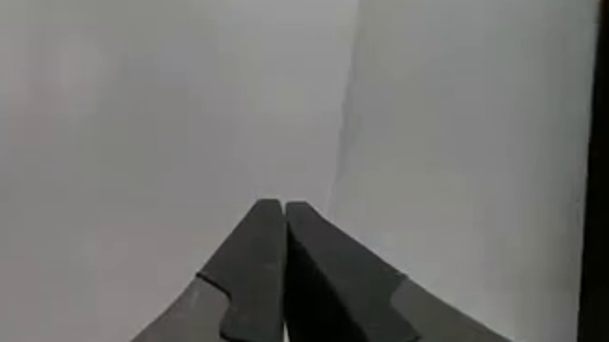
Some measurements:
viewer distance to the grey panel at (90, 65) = 0.123 m.
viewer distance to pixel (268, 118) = 0.138 m.
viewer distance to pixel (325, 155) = 0.145 m.
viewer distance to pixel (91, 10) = 0.120 m.
